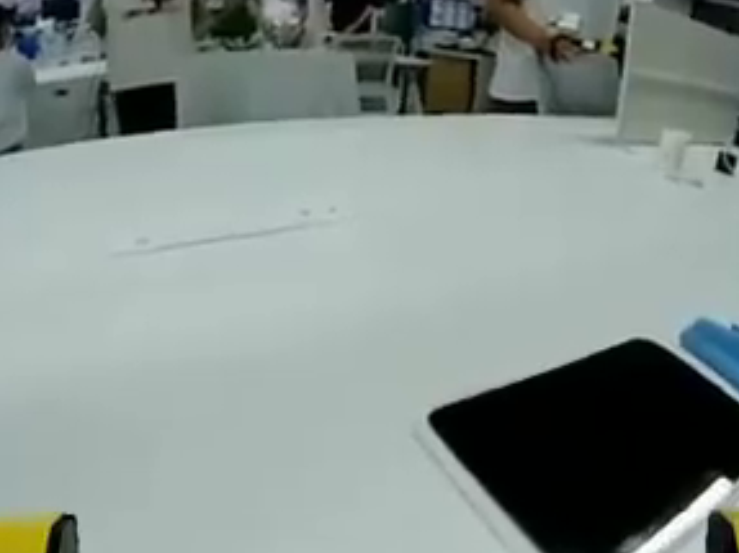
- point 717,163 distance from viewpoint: 1.23 m.
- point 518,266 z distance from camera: 0.59 m.
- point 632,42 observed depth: 1.20 m.
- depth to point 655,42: 1.24 m.
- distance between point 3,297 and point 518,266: 0.57 m.
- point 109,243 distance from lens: 0.61 m.
